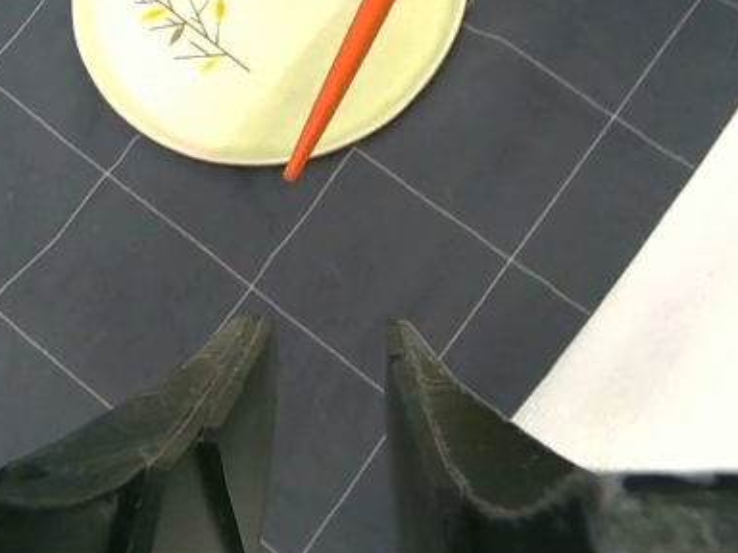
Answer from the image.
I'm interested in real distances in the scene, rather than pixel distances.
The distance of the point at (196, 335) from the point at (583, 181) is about 8 inches.
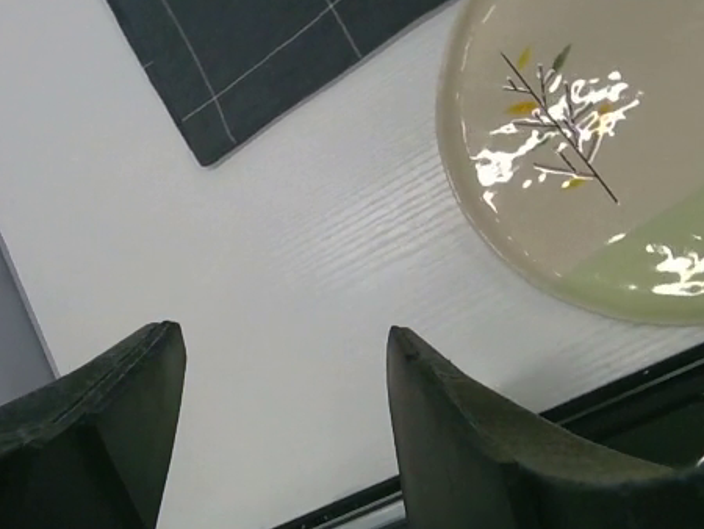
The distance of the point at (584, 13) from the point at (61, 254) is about 14 inches.
